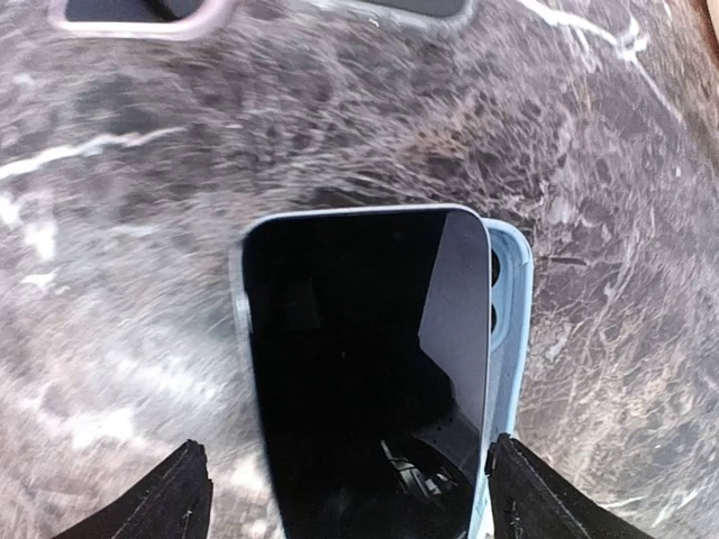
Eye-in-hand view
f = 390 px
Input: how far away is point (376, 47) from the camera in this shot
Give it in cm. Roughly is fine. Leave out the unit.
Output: 12
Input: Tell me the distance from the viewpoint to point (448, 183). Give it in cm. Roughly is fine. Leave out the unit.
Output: 12
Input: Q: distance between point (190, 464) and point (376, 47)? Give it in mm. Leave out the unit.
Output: 140
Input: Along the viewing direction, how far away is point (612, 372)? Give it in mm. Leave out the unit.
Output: 133
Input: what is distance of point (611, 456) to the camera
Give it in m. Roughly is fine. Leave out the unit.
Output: 0.14
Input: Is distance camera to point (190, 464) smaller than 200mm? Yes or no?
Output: yes
